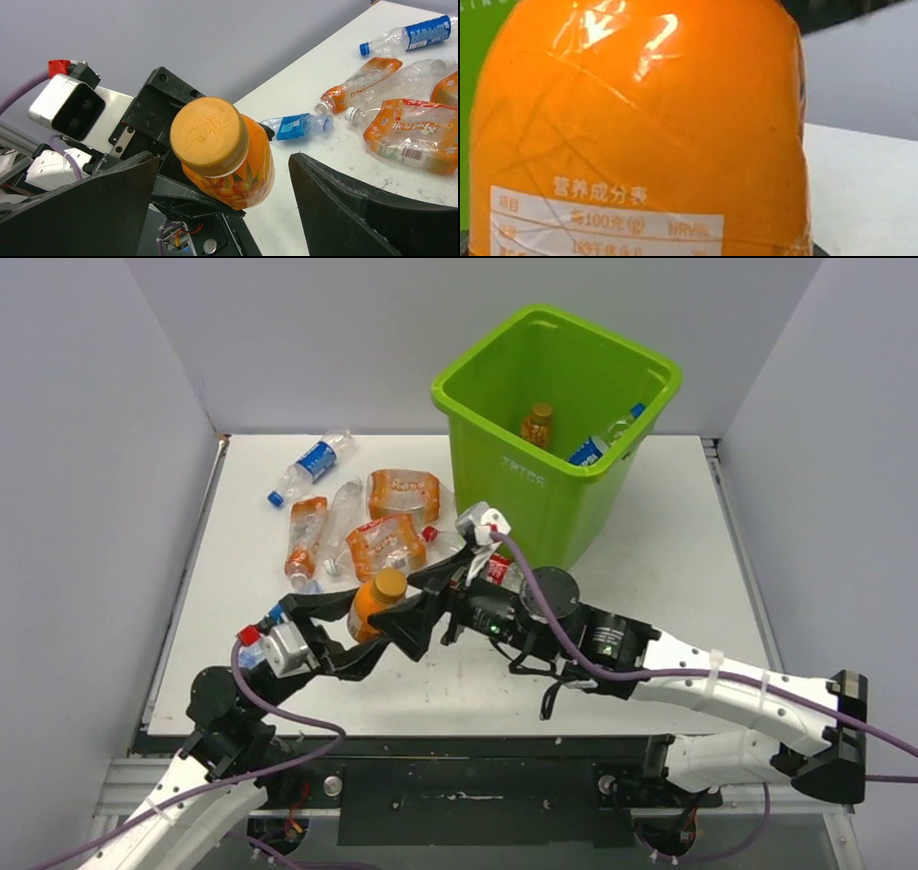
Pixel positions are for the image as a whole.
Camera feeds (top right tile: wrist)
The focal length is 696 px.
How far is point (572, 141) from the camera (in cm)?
9.6
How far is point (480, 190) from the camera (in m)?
0.109
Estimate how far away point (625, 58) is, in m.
0.096
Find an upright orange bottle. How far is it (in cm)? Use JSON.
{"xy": [638, 194], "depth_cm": 9.5}
